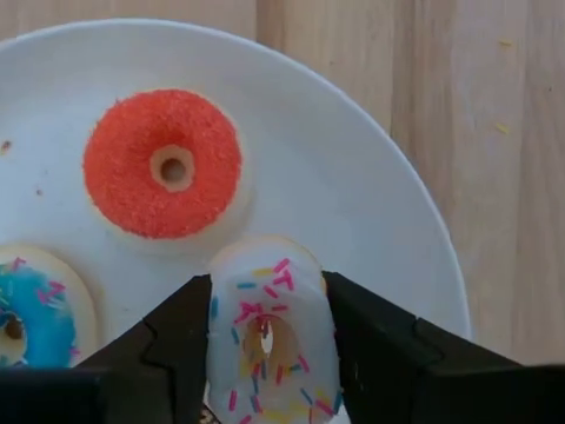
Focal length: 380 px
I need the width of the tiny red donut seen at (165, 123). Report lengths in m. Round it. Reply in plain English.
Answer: The true width of the tiny red donut seen at (165, 123) is 0.04 meters.
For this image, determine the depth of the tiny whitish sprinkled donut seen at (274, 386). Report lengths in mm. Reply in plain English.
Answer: In camera coordinates, the tiny whitish sprinkled donut seen at (274, 386) has a depth of 89 millimeters.
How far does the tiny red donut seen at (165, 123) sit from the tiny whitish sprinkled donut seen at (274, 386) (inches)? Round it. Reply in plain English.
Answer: From the tiny whitish sprinkled donut seen at (274, 386) to the tiny red donut seen at (165, 123) it is 3 inches.
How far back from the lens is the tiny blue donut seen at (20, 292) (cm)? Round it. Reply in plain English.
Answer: The estimated depth of the tiny blue donut seen at (20, 292) from the camera is 11 centimeters.
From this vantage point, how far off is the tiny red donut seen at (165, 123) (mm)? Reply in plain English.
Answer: The tiny red donut seen at (165, 123) is at a depth of 105 millimeters.
